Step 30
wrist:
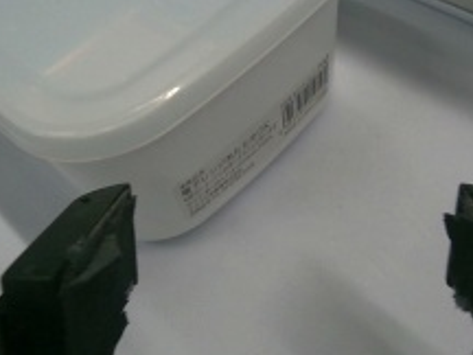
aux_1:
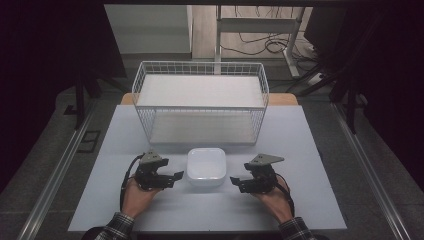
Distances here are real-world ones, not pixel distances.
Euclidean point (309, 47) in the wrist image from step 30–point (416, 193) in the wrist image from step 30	6.1 cm
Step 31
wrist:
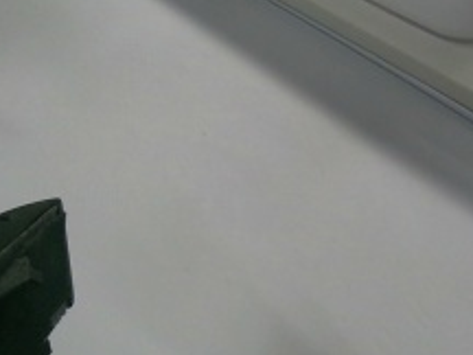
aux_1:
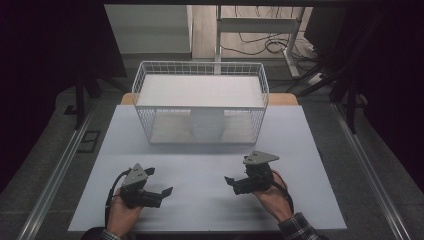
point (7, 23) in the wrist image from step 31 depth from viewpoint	27.9 cm
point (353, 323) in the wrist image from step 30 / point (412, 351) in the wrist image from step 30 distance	1.8 cm
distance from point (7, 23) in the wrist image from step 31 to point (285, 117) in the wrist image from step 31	17.4 cm
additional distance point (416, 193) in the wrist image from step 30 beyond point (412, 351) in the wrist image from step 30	2.8 cm
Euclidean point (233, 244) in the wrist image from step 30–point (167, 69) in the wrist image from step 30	6.8 cm
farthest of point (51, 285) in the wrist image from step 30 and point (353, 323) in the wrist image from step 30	point (353, 323) in the wrist image from step 30
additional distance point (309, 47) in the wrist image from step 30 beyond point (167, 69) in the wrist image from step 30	3.3 cm
